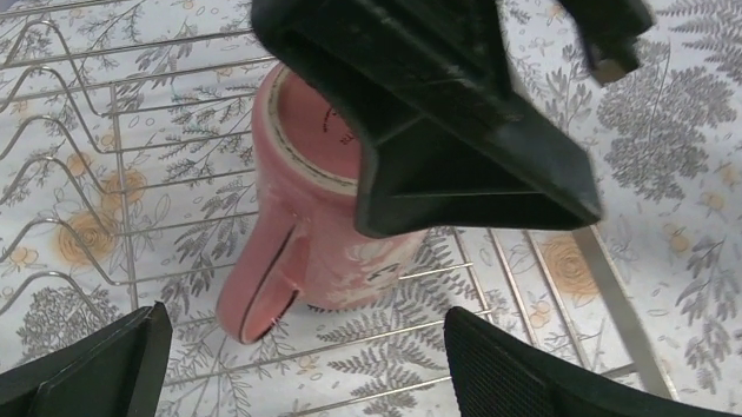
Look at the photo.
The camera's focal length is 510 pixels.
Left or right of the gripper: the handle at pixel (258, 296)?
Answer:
left
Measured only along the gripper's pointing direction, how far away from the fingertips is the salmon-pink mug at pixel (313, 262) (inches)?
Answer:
2.0 in
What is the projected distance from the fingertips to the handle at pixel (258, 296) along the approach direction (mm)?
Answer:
43 mm
